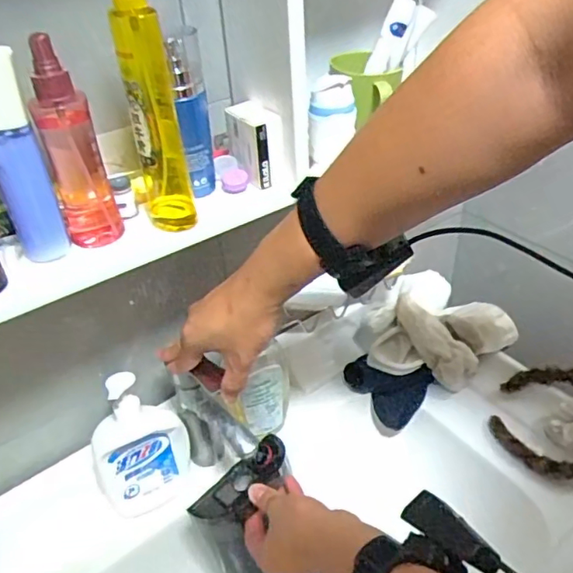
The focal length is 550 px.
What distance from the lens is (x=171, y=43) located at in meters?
0.452

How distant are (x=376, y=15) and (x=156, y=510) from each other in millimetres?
656

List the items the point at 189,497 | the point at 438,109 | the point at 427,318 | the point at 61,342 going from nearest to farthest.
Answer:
the point at 438,109
the point at 61,342
the point at 189,497
the point at 427,318

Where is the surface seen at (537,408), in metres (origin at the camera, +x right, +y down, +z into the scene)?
(0.336, 0.163, 0.733)

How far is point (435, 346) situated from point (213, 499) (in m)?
0.356

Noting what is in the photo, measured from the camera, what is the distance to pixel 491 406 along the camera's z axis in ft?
2.482

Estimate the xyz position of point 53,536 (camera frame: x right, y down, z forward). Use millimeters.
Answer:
(-267, 288, 630)

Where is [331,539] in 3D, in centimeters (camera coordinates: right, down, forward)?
(3.6, 20.5, 44.5)

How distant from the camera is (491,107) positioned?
1.023 feet

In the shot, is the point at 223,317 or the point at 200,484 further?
the point at 200,484

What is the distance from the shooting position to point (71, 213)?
47.9 centimetres

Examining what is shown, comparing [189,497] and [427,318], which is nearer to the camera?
[189,497]

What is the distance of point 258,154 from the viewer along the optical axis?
51.4 cm

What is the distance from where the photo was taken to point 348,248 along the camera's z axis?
16.52 inches

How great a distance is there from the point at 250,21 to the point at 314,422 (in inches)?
20.79

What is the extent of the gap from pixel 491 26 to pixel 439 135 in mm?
63

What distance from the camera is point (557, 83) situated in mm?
292

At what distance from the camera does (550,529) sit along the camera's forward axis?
2.073ft

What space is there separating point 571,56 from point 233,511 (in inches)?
19.97

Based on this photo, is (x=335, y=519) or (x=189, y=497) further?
(x=189, y=497)

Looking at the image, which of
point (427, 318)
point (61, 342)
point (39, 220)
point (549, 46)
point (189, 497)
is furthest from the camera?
point (427, 318)

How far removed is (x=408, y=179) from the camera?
13.99 inches

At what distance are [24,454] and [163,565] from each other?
0.711 ft
